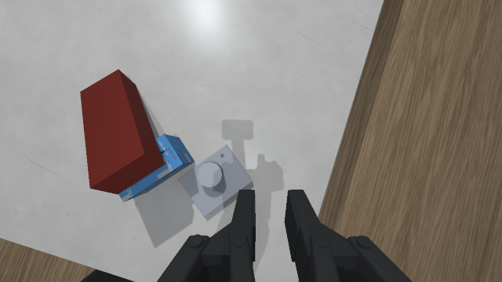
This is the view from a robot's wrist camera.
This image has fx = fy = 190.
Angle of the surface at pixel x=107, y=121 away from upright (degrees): 63
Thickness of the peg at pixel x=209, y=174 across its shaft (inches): 1.3
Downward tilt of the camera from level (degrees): 86
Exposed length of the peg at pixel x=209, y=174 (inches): 0.7
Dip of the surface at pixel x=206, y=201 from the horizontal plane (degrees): 0
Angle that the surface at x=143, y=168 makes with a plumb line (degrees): 27
